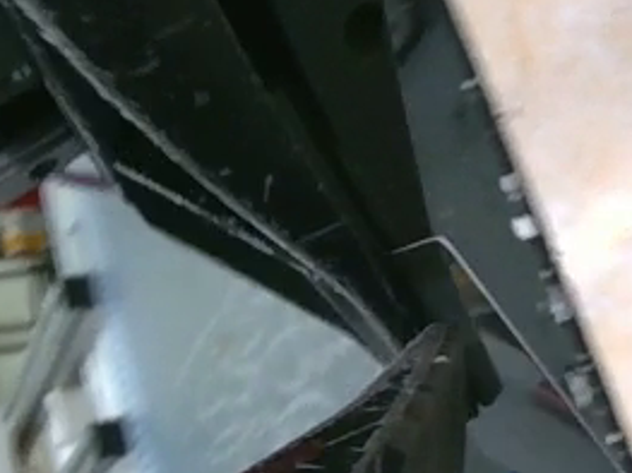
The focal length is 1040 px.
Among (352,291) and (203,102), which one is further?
(352,291)

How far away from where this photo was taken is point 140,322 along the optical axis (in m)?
0.77

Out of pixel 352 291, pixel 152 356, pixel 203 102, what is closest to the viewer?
pixel 203 102

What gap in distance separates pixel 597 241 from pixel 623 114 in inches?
1.81

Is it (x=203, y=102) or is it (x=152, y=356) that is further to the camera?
(x=152, y=356)

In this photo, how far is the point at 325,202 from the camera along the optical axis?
6.69 inches

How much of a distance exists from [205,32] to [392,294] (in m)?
0.06

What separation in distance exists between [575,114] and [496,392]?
184 mm

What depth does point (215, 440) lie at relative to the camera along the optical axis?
0.67m

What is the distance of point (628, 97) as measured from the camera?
32.5 cm

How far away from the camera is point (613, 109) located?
0.33 m

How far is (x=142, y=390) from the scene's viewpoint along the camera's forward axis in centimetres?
78.7

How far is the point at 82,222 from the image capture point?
87.9 cm

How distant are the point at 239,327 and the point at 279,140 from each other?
464 millimetres

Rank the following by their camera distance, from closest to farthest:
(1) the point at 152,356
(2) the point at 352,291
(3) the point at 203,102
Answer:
(3) the point at 203,102 → (2) the point at 352,291 → (1) the point at 152,356

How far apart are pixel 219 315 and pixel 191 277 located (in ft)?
0.15

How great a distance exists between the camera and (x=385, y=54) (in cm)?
16.7

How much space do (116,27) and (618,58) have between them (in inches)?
8.88

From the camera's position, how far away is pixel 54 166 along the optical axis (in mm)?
213

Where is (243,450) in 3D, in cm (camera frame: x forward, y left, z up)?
(62.8, 3.7, -12.2)

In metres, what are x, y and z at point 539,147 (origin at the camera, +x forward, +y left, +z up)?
(0.370, -0.080, 0.032)

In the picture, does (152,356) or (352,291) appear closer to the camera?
(352,291)

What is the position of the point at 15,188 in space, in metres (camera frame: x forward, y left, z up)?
(0.213, 0.053, 0.009)
